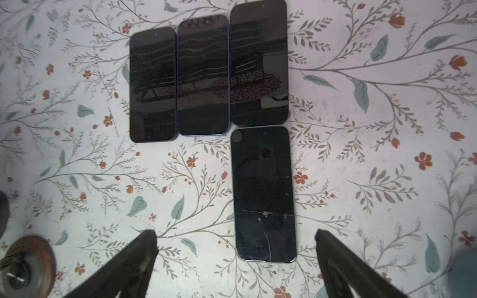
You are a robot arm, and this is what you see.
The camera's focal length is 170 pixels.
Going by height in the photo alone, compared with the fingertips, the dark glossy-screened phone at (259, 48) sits higher.
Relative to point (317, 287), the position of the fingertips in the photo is higher.
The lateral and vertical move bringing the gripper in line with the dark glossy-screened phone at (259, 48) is 3 cm right and 10 cm up.
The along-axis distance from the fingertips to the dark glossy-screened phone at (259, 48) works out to 18 cm.
